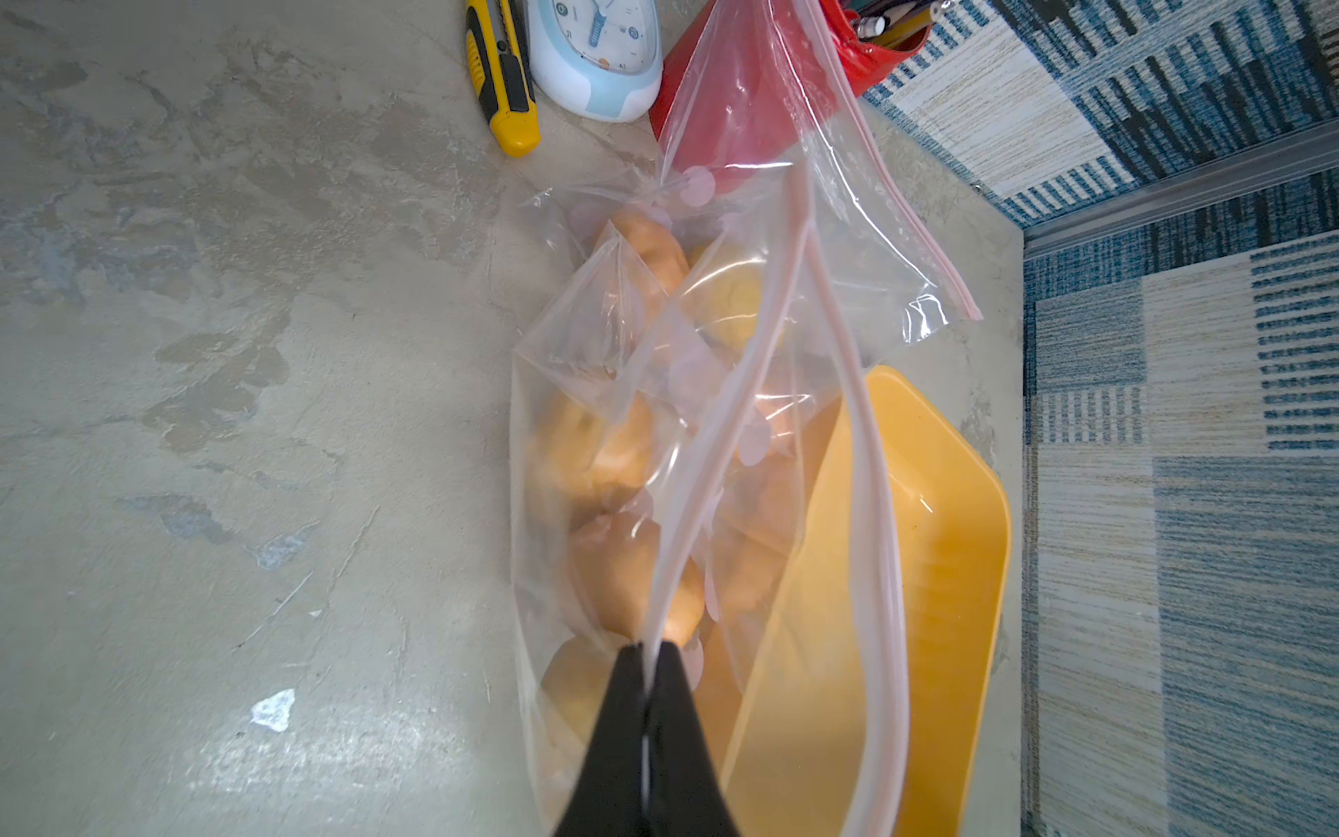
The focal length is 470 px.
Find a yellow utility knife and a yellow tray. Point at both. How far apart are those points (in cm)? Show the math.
Yellow utility knife: at (495, 39), depth ≈ 29.0 cm
Yellow tray: at (955, 577), depth ≈ 43.7 cm
Gap across the image ≈ 52.8 cm
Depth gap = 43.7 - 29.0 = 14.7 cm
Total distance = sqrt(gap across the image^2 + depth gap^2) = sqrt(52.8^2 + 14.7^2) = 54.8 cm
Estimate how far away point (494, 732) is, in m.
0.269
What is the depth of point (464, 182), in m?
0.287
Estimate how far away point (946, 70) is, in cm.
48.3
